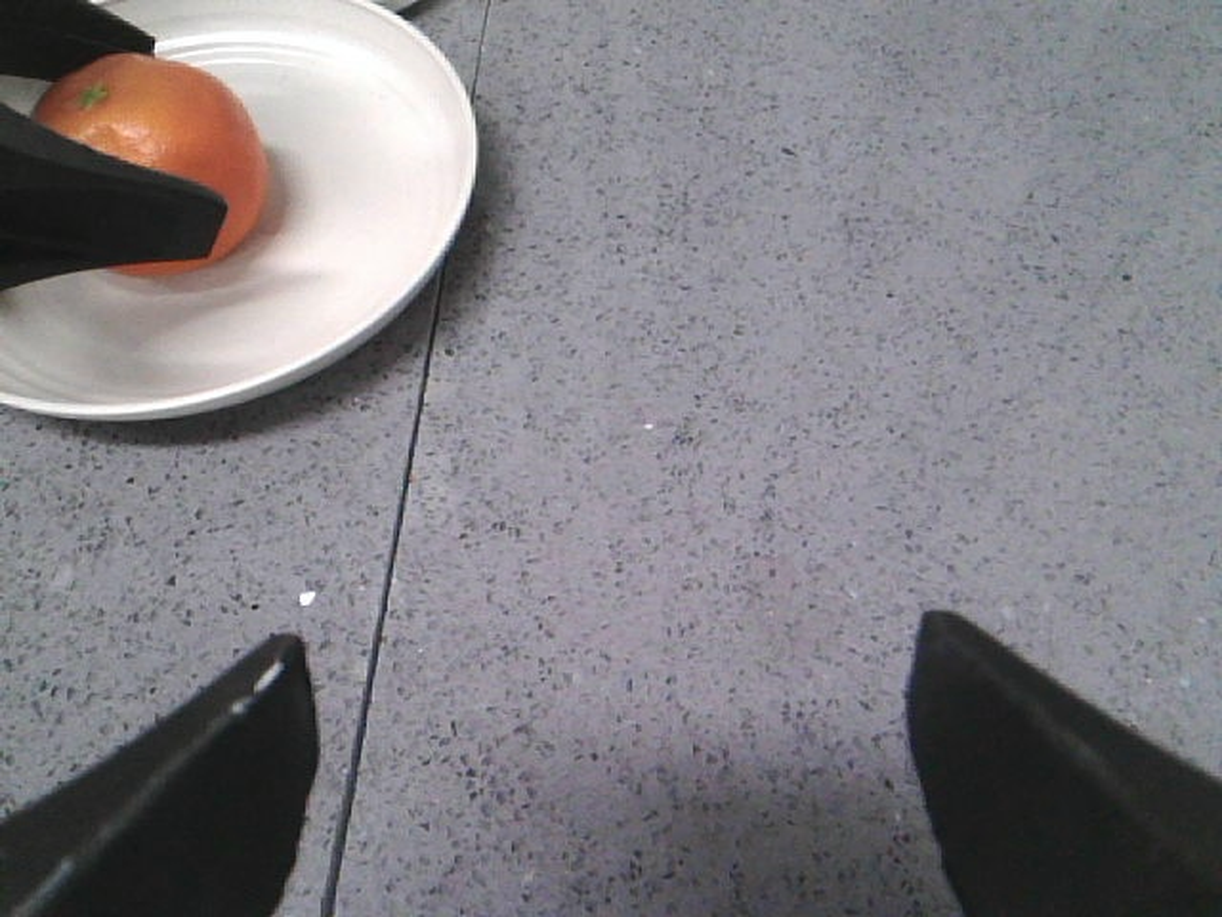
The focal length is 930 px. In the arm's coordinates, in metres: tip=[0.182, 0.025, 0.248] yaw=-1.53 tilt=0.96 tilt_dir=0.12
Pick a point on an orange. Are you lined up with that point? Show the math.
Orange: at (155, 113)
Where the gripper would land, going straight down: (680, 870)
Error right in the picture ~ -0.139 m
Error up in the picture ~ 0.200 m
Picture right, in the arm's axes = (cos(yaw), sin(yaw)) = (cos(-1.53), sin(-1.53)) = (0.041, -0.999)
Picture up, in the arm's axes = (-sin(yaw), cos(yaw)) = (0.999, 0.041)
Move = error right * picture right + error up * picture up = -0.139 * (0.041, -0.999) + 0.200 * (0.999, 0.041) = (0.194, 0.147) m
New position = tip + move = (0.182, 0.025) + (0.194, 0.147) = (0.376, 0.172) m
Distance to move = sqrt(0.194**2 + 0.147**2) = 0.243 m
Lined up (within 0.02 m)? 0.243 >= 0.02, so no
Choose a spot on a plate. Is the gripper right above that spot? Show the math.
Plate: at (358, 106)
Where the gripper would land, going straight down: (680, 870)
Error right in the picture ~ -0.104 m
Error up in the picture ~ 0.264 m
Picture right, in the arm's axes = (cos(yaw), sin(yaw)) = (cos(-1.53), sin(-1.53)) = (0.041, -0.999)
Picture up, in the arm's axes = (-sin(yaw), cos(yaw)) = (0.999, 0.041)
Move = error right * picture right + error up * picture up = -0.104 * (0.041, -0.999) + 0.264 * (0.999, 0.041) = (0.259, 0.115) m
New position = tip + move = (0.182, 0.025) + (0.259, 0.115) = (0.441, 0.140) m
Distance to move = sqrt(0.259**2 + 0.115**2) = 0.283 m
Lined up (within 0.02 m)? 0.283 >= 0.02, so no
